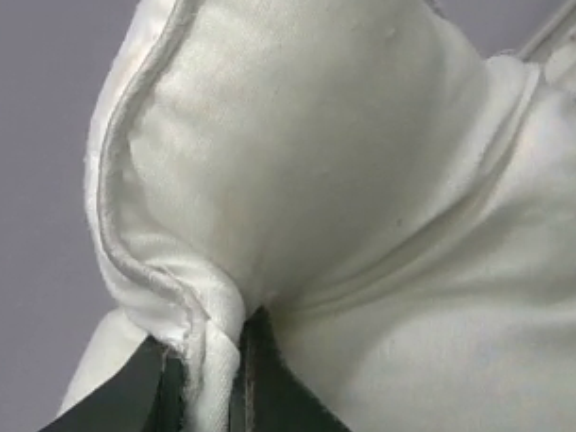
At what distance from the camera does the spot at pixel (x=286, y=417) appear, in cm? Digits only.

8.8

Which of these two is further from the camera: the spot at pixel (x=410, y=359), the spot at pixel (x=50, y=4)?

spot at pixel (x=50, y=4)

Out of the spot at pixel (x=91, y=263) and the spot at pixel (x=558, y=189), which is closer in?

spot at pixel (x=558, y=189)

